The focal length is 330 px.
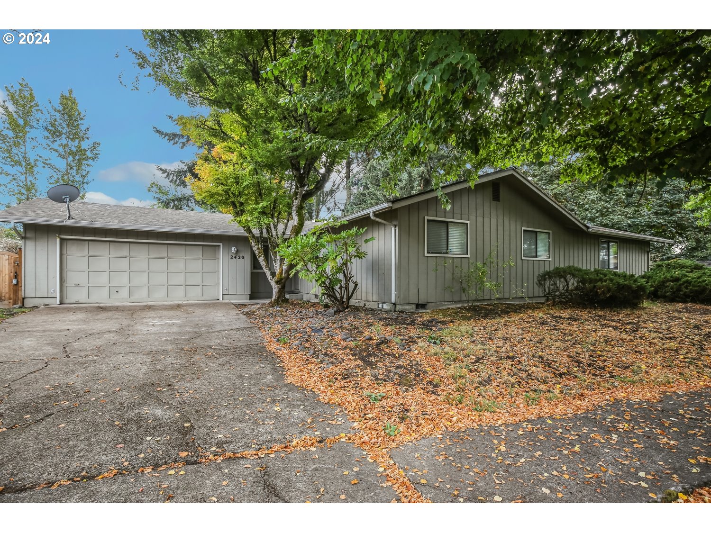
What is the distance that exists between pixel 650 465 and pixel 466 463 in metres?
1.26

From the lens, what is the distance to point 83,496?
1.84m

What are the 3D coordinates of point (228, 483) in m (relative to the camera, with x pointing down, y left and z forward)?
(1.29, 0.75, 1.96)

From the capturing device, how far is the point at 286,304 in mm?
9328

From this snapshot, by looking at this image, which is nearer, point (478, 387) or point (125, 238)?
point (478, 387)

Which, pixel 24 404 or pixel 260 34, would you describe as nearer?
pixel 24 404

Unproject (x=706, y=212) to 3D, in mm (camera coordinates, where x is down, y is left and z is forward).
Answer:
(-1578, -10147, 9508)

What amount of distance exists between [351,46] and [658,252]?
2258cm

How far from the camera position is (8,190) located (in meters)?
16.5

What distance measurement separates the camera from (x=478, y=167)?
19.1 ft

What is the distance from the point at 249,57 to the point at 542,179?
18.3 meters

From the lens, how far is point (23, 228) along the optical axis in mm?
8906

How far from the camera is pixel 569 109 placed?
432 centimetres

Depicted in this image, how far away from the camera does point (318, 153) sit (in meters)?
8.33

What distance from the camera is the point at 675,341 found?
550 centimetres

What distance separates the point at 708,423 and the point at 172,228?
11635 mm

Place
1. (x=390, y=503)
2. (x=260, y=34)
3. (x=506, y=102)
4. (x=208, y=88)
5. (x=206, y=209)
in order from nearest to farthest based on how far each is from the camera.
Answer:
(x=390, y=503) < (x=506, y=102) < (x=260, y=34) < (x=208, y=88) < (x=206, y=209)

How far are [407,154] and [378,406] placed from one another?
383 centimetres

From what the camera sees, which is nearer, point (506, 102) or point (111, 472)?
point (111, 472)

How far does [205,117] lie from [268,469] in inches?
449

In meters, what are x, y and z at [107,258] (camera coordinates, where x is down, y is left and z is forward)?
(-0.23, 7.45, 9.86)

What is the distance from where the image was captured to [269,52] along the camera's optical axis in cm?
816

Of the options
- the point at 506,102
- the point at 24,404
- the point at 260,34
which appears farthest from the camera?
the point at 260,34
